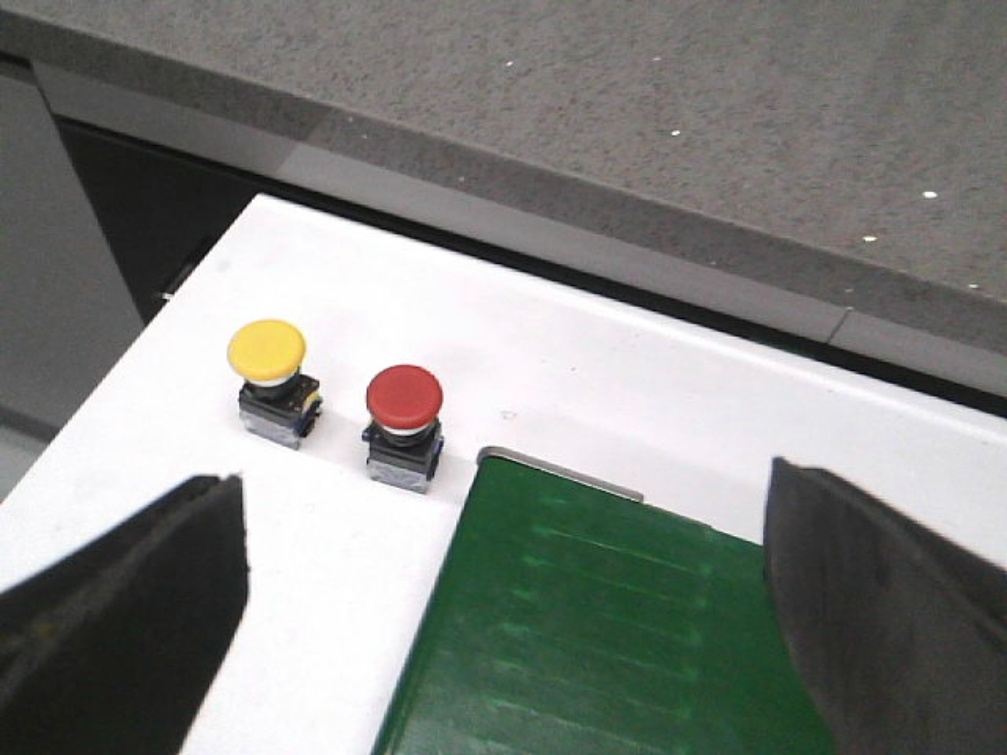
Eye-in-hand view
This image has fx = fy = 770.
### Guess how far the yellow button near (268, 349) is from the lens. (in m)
0.395 m.

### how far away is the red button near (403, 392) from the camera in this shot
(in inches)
15.2 in.

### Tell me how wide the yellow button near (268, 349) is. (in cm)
3.7 cm.

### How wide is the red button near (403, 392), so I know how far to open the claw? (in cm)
3.7 cm.

